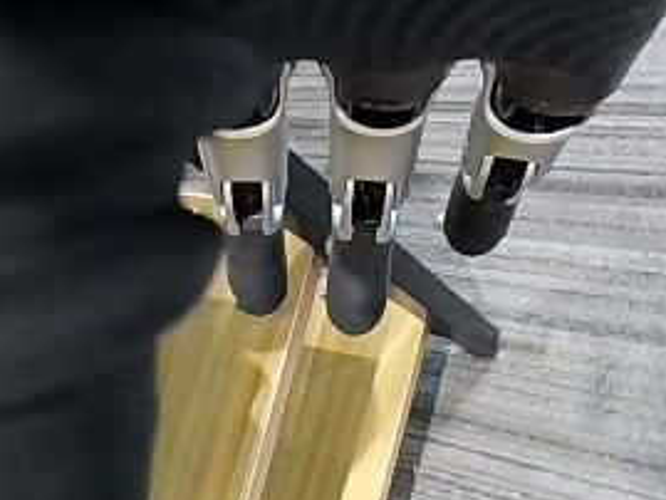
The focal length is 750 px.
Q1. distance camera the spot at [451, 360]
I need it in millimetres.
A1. ~638 mm.

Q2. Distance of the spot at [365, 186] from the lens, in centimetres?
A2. ~15.2 cm.

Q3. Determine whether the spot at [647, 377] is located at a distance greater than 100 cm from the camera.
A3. No.

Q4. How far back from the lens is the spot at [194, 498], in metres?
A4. ~0.389 m.

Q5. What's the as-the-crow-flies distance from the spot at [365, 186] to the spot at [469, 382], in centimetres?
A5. ~50.1 cm.

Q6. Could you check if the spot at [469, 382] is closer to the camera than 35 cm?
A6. No.

